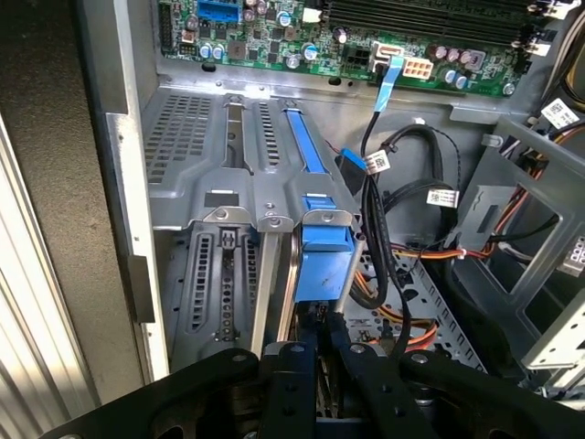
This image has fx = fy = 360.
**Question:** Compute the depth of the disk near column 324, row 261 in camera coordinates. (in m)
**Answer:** approx. 0.139m

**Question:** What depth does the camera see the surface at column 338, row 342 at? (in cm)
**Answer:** approx. 12.7cm

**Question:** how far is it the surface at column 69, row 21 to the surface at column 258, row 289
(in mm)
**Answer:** approx. 108mm

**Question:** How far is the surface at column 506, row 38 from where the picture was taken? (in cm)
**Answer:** approx. 23.2cm

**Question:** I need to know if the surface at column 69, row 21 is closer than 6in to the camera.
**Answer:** yes

